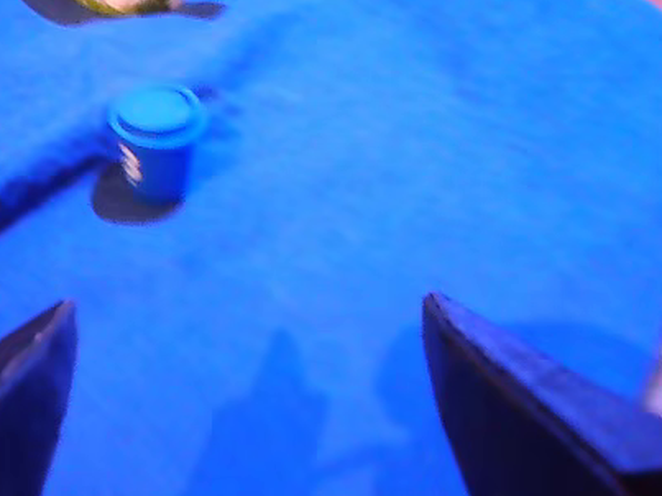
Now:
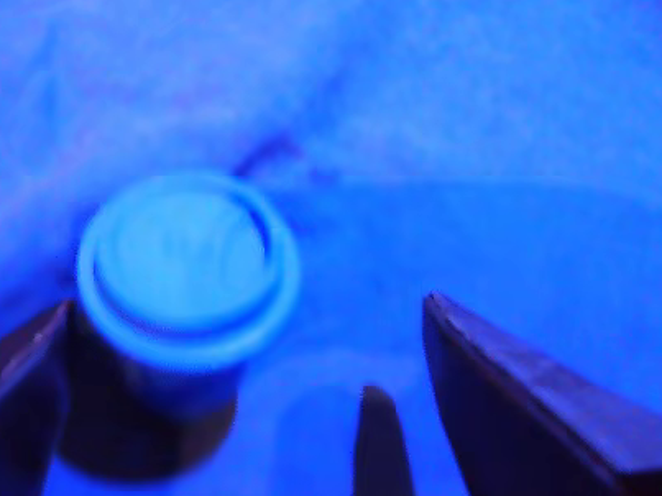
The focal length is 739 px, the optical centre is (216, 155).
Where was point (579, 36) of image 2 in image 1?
[381, 44]
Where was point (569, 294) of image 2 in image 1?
[353, 156]
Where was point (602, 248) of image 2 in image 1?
[374, 138]
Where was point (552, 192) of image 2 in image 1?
[353, 115]
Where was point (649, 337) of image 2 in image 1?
[390, 172]
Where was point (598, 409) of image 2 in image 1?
on the gripper
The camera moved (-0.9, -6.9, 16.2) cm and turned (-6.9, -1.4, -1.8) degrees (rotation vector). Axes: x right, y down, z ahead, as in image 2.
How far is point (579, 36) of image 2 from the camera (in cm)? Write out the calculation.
Same point in image 1: (381, 44)
Lens distortion: small
With the camera's turn undone = (381, 44) rotated by (6.9, 1.4, 1.8) degrees = (410, -44)
Parallax in x = 410 − 579 = -169 px
Pixels from centre = 410 − 216 = 194 px
Depth = (focal length × move right − pixels from centre × move ahead) ÷ parallax = (739 × (-0.9) − 194 × 16.2) ÷ (-169) = (-665.1 − 3142.8) ÷ (-169) = -3807.9 ÷ (-169) = 22.5 cm
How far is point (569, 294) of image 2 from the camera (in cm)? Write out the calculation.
Same point in image 1: (353, 156)
Lens distortion: small
With the camera's turn undone = (353, 156) rotated by (6.9, 1.4, 1.8) degrees = (374, 71)
Parallax in y = 71 − 294 = -223 px
Pixels from centre = 71 − 155 = -84 px
Depth = (focal length × move down − pixels from centre × move ahead) ÷ parallax = (739 × (-6.9) − (-84) × 16.2) ÷ (-223) = (-5099.1 − (-1360.8)) ÷ (-223) = -3738.3 ÷ (-223) = 16.8 cm
